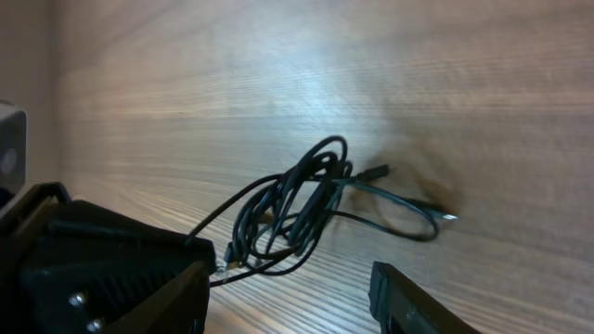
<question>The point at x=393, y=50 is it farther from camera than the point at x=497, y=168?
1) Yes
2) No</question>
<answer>1) Yes</answer>
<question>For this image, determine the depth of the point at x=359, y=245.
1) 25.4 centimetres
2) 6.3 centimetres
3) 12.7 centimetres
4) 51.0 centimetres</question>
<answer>1) 25.4 centimetres</answer>
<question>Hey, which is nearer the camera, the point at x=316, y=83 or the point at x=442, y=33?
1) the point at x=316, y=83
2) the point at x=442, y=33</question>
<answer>2) the point at x=442, y=33</answer>
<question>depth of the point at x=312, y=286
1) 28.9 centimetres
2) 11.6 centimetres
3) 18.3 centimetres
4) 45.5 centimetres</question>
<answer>1) 28.9 centimetres</answer>
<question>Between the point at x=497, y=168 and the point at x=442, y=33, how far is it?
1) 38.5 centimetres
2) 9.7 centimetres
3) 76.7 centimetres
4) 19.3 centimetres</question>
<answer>2) 9.7 centimetres</answer>
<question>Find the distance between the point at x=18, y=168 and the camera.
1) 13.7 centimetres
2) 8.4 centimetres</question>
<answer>1) 13.7 centimetres</answer>
